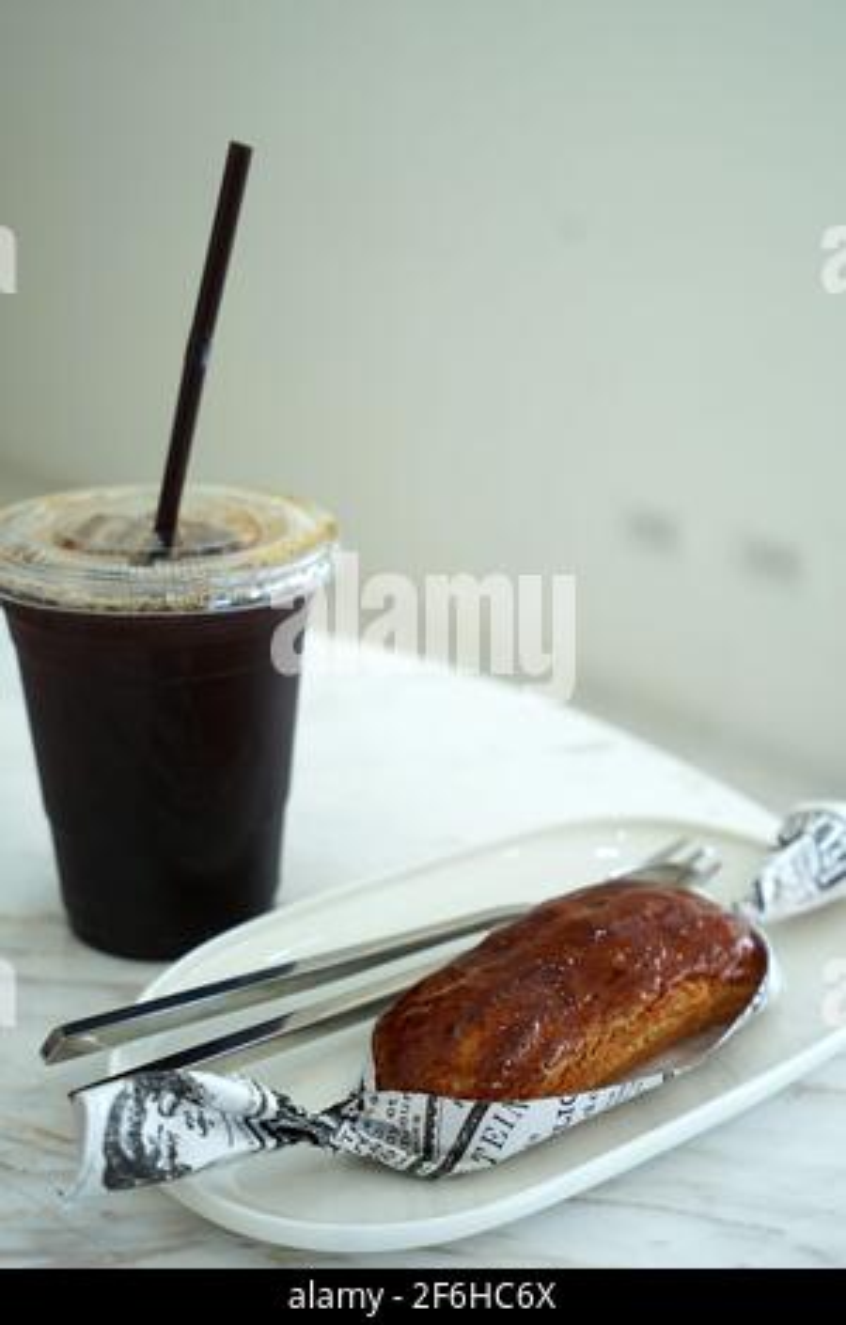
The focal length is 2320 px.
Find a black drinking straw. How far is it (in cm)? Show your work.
Location: (201, 345)
Endpoints: (162, 548), (241, 145)
Apparent span = sqrt((241 - 162)^2 + (548 - 145)^2) = 411 px
Actual span ≈ 11.8 cm
Distance = focal length * actual span / apparent span = 2320 * 11.8 / 411 = 66.6 cm
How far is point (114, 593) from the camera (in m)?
0.658
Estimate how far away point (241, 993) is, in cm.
64.2
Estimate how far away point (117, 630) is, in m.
0.662
